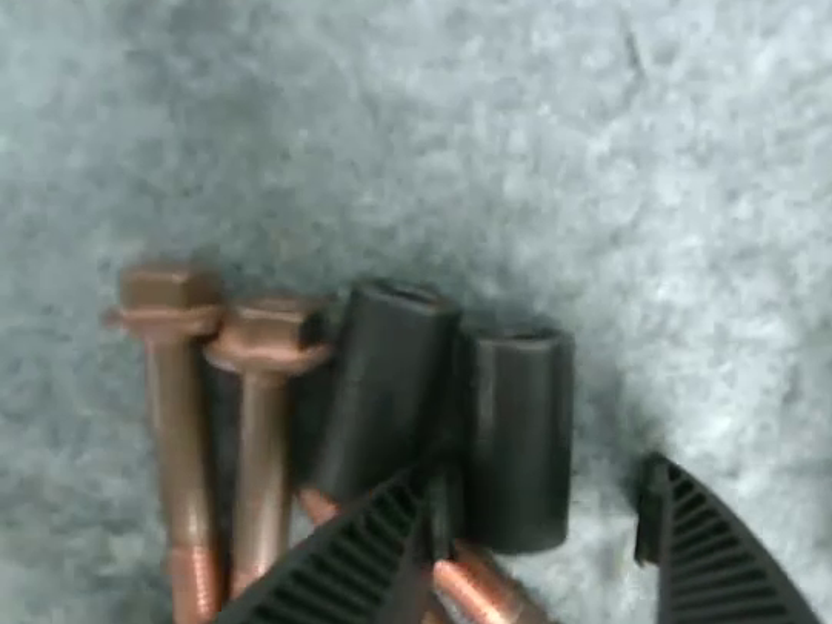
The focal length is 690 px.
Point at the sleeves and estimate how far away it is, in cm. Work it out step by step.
Pixel: (517, 435)
Edges: (519, 321), (519, 554)
Size in the image = 554 − 321 = 233 px
Physical size ≈ 3.8 cm
Distance from the camera = focal length × physical size ÷ size in the image = 690 × 3.8 ÷ 233 = 11.3 cm
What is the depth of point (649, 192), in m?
0.11
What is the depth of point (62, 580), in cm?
12.8
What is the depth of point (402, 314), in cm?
10.3
